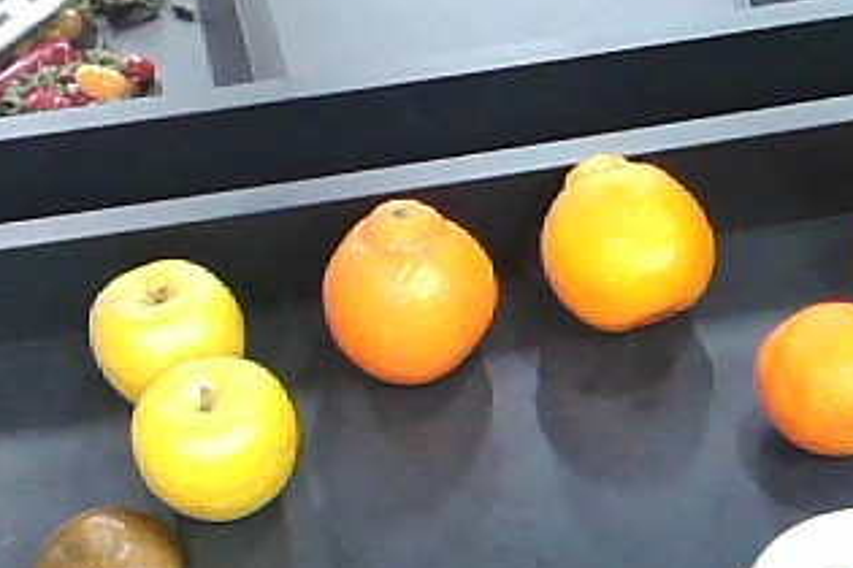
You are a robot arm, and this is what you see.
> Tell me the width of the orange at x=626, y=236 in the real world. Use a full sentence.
The width of the orange at x=626, y=236 is 9.2 cm.
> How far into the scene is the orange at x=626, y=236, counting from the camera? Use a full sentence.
Measured from the camera, the orange at x=626, y=236 is 69.0 cm away.
